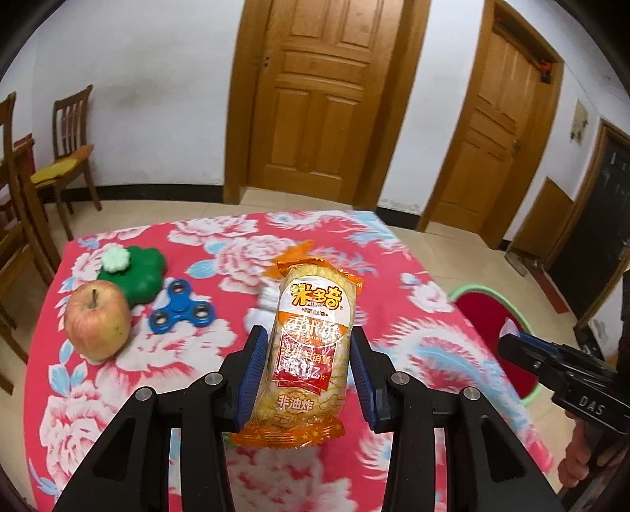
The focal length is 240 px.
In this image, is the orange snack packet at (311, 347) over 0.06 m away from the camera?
Yes
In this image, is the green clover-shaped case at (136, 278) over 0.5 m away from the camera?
No
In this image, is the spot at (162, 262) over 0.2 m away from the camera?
Yes
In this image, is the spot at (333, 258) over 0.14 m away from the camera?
Yes
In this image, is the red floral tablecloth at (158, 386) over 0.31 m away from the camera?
No
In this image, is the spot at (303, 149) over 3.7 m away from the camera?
No
